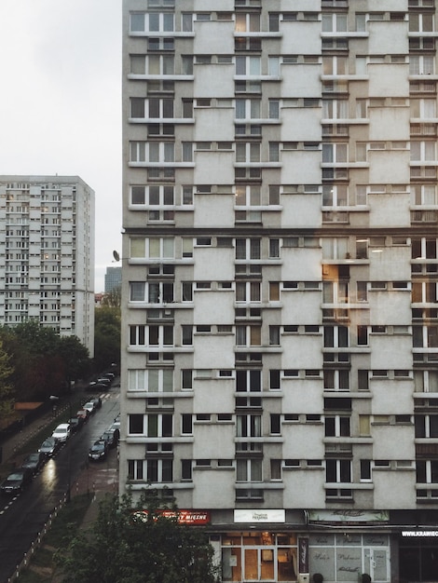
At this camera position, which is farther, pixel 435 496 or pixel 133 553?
pixel 435 496

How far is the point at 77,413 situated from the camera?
71.4m

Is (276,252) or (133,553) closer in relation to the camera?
(133,553)

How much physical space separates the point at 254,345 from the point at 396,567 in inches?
664

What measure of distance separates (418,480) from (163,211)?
24547 mm

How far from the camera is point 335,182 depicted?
34.4 meters

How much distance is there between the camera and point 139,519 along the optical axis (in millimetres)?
23969

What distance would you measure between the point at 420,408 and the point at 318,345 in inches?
308

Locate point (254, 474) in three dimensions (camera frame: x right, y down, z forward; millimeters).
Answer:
(2362, 12054, 33219)

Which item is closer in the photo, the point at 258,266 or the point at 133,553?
the point at 133,553

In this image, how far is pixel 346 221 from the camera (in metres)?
34.3

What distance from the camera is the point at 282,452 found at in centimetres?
3306

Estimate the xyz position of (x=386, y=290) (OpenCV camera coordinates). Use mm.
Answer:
(11166, -93, 33688)

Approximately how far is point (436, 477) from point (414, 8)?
104 feet

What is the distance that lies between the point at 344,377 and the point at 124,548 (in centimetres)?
1823

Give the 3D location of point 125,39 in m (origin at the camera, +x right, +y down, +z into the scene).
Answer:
(-6.42, -17.28, 34.59)

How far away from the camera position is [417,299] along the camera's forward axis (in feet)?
112

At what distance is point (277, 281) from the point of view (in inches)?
1342

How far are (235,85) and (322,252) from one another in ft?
42.5

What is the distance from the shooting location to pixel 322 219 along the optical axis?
34438 millimetres

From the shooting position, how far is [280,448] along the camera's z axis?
3316 centimetres
